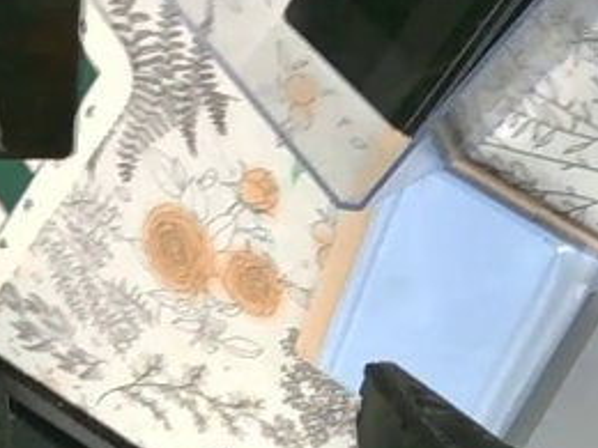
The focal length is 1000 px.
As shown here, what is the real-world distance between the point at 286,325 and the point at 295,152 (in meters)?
0.07

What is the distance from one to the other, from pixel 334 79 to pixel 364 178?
0.114 ft

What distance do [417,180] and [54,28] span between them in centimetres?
16.1

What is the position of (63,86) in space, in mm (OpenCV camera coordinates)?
(-48, -28, 197)

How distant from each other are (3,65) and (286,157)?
18.0 centimetres

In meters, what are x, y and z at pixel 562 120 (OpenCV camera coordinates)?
(0.074, -0.029, 0.295)

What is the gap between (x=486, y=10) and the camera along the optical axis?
271 millimetres

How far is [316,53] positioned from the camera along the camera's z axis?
34.1 cm

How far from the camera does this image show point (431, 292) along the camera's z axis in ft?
1.09

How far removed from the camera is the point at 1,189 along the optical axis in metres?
0.48

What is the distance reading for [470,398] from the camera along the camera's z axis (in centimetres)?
33.6

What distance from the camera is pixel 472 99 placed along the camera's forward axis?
31.0 centimetres

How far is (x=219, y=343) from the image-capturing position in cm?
41.3

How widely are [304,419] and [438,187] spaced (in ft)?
0.41

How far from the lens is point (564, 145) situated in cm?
29.7

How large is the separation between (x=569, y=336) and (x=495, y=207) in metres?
0.04

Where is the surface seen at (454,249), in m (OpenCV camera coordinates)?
(0.048, 0.008, 0.323)

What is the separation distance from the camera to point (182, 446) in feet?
1.48
